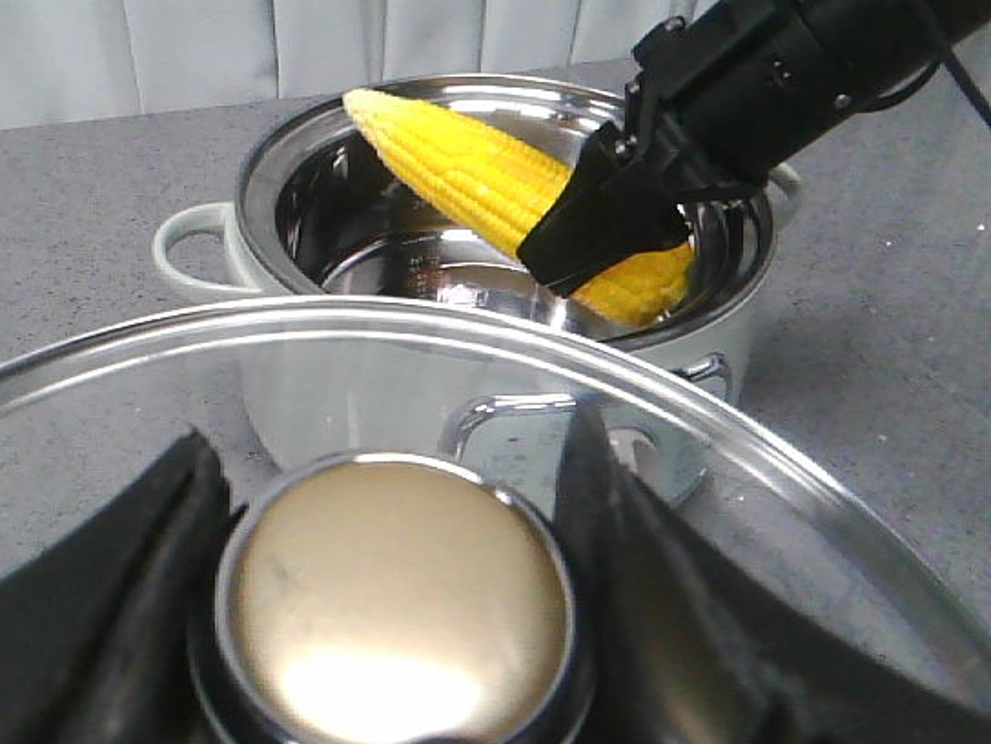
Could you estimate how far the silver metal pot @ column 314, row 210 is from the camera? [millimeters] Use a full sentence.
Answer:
As far as I can tell, the silver metal pot @ column 314, row 210 is 443 mm from the camera.
